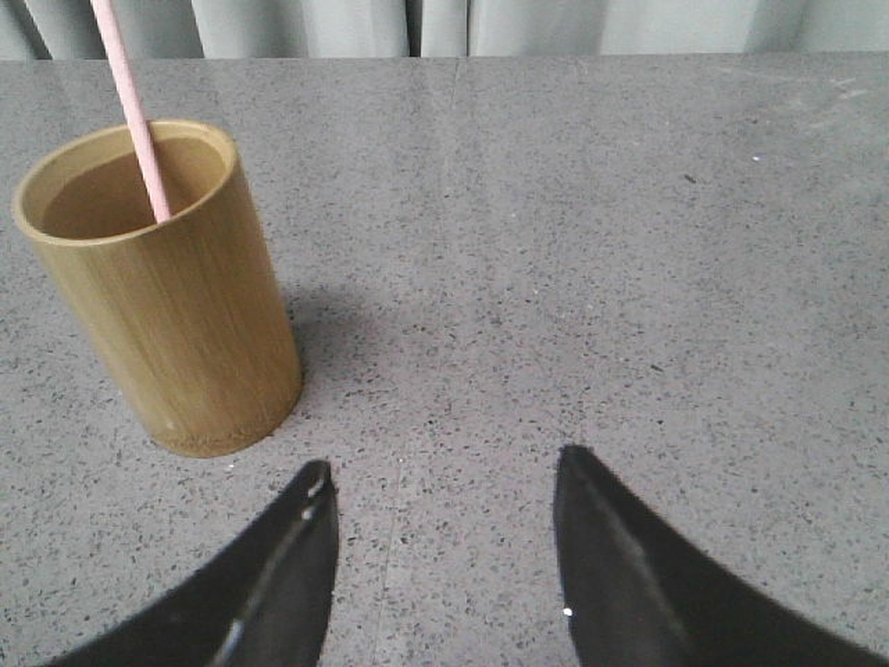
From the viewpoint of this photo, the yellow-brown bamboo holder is 25.2 centimeters away.
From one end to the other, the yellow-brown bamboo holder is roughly 14.7 centimeters.
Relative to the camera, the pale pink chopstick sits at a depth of 26.7 centimeters.
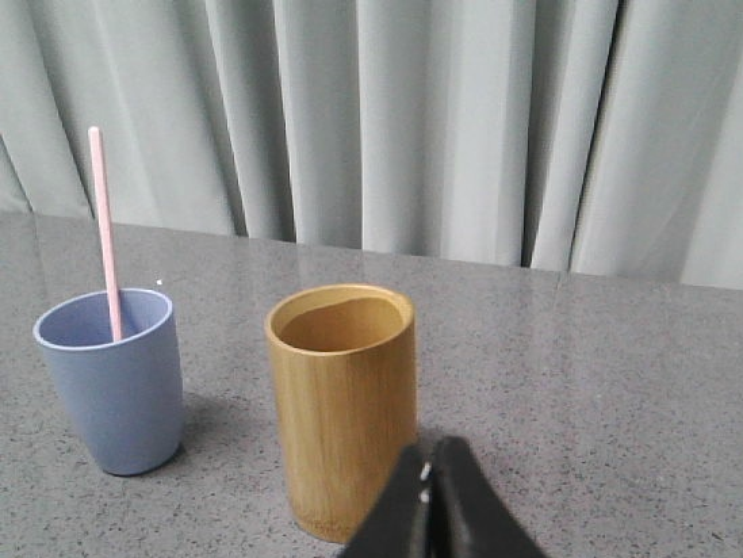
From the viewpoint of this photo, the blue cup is 39.1 centimeters away.
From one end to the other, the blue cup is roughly 11.9 centimeters.
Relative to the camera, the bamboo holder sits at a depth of 33.9 centimeters.
